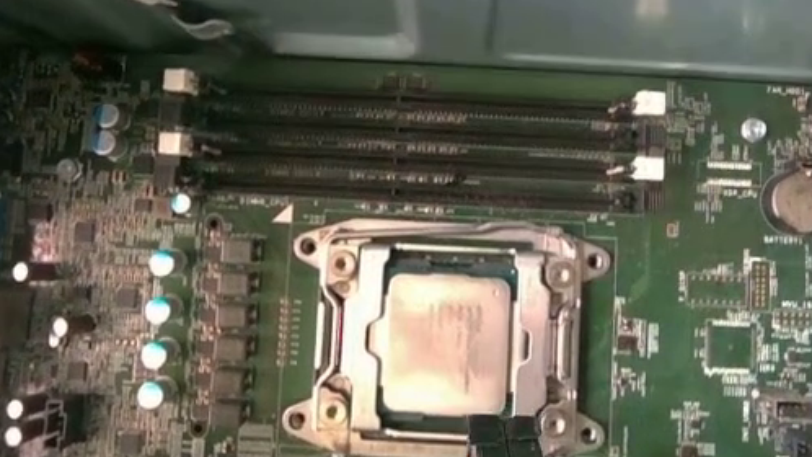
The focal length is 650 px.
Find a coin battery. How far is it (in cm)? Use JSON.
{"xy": [794, 195], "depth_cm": 20.8}
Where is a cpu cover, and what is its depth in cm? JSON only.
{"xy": [367, 335], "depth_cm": 20.4}
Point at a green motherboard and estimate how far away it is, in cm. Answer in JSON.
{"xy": [742, 335], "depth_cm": 21.0}
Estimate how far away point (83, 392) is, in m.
0.207
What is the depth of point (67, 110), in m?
0.216
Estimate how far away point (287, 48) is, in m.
0.217
